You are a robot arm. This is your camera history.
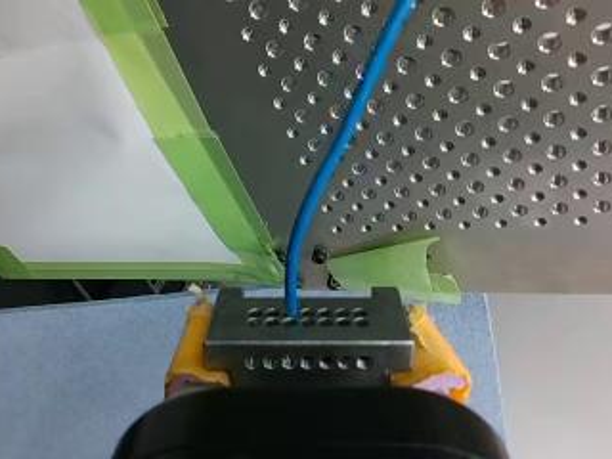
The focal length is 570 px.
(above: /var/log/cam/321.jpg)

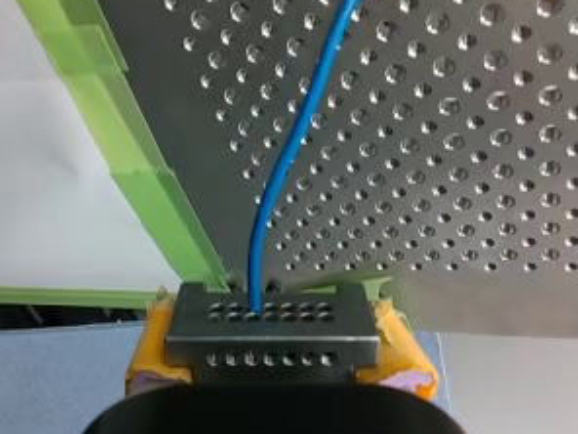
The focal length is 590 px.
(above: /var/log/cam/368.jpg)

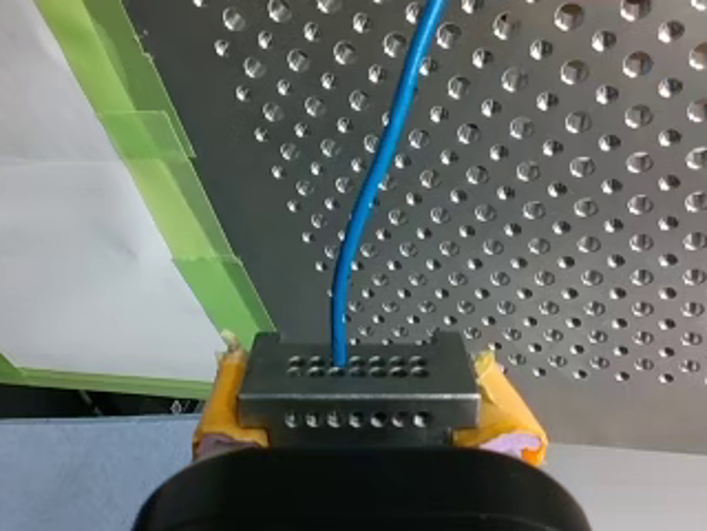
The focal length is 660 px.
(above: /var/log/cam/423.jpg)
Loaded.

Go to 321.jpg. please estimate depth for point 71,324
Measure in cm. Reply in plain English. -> Point 71,324 sits 52 centimeters from the camera.
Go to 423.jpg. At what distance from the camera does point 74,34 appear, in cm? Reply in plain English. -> Judging by eye, point 74,34 is 28 centimeters from the camera.
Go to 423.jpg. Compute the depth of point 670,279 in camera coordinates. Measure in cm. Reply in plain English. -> The camera is separated from point 670,279 by 29 centimeters.
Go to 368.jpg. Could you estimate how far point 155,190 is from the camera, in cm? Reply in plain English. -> The depth at point 155,190 is 36 centimeters.
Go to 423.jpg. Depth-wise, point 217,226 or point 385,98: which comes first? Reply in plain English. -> Comparing how far point 217,226 and point 385,98 are from the camera, the nearer is point 385,98.
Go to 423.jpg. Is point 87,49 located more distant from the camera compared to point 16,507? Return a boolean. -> False
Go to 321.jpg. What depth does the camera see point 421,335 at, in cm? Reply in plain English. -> The z-distance from the camera to point 421,335 is 12 centimeters.
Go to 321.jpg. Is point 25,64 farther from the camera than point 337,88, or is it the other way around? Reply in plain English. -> For point 25,64 versus point 337,88, the deeper object is point 25,64.
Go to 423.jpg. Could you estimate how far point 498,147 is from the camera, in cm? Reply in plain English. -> The z-distance from the camera to point 498,147 is 27 centimeters.
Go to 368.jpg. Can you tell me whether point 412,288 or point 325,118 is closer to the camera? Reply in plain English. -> The nearer to the camera, of point 412,288 and point 325,118, is point 325,118.
